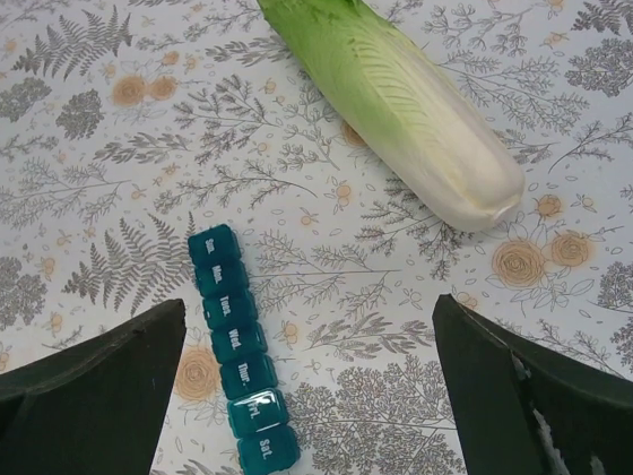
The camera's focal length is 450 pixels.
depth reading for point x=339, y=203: 397 millimeters
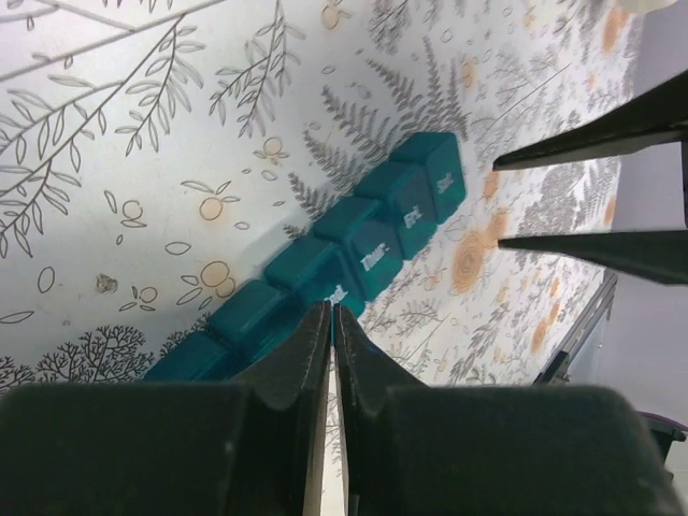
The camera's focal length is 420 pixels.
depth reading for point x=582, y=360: 639 millimeters
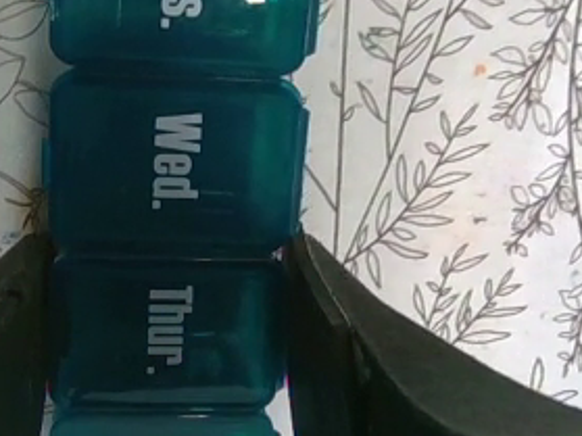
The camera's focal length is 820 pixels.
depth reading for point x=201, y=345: 135 millimeters
